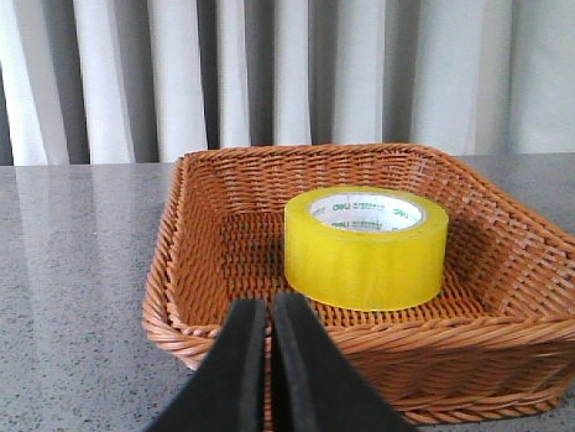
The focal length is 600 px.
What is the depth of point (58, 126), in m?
0.752
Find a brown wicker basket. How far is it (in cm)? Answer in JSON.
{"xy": [532, 305], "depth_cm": 35.6}
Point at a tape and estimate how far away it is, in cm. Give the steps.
Position in the image: (365, 248)
Edge pixels: (285, 248), (444, 248)
Size in the image = 444 - 285 = 159 px
Physical size ≈ 10.5 cm
Distance = focal length * physical size / size in the image = 600 * 10.5 / 159 = 39.6 cm
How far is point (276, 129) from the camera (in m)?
0.771
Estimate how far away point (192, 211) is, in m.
0.456
